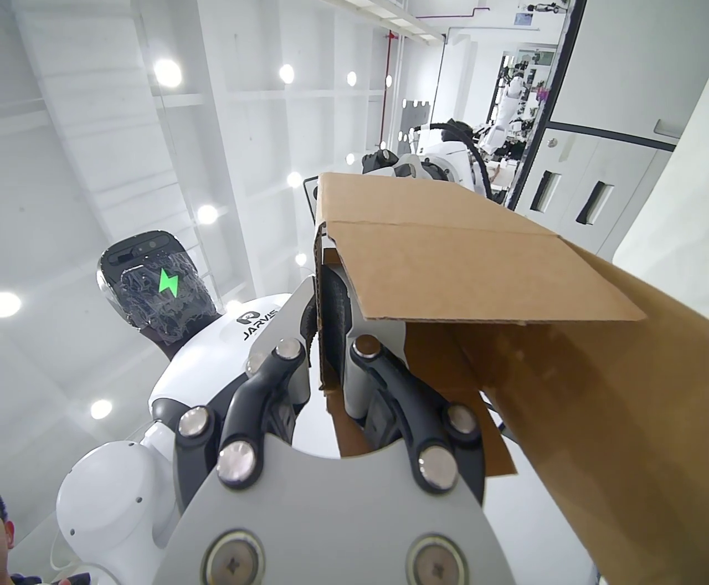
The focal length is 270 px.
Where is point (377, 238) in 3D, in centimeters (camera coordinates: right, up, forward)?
(1.3, 1.9, 10.5)

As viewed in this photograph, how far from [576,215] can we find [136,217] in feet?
11.809

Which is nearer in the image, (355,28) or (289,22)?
(289,22)

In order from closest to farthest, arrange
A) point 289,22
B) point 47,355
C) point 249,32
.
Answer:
1. point 47,355
2. point 249,32
3. point 289,22

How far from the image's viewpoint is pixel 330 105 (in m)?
4.891

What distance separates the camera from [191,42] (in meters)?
2.766

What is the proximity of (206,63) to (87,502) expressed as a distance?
396.8cm

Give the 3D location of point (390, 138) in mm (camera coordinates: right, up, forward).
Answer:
(1165, 3727, 6539)

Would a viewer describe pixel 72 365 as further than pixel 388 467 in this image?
Yes

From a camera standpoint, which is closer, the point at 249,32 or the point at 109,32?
the point at 109,32

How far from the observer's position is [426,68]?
5860mm

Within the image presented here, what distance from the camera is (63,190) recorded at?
2.382m

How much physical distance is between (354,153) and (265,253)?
318.0 centimetres

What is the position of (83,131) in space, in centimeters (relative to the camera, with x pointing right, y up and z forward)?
(-236.1, 142.3, 223.6)

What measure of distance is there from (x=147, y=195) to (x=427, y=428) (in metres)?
3.636

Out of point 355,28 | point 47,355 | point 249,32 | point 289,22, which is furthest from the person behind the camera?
point 355,28

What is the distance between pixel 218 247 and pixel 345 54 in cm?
447.7

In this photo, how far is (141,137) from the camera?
2.628m

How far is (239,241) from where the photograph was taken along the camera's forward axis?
386.6 cm

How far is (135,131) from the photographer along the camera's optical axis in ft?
8.442

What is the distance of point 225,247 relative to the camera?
3.914 metres

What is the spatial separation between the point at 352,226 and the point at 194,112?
13.374 feet

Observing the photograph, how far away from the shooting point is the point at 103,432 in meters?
3.201
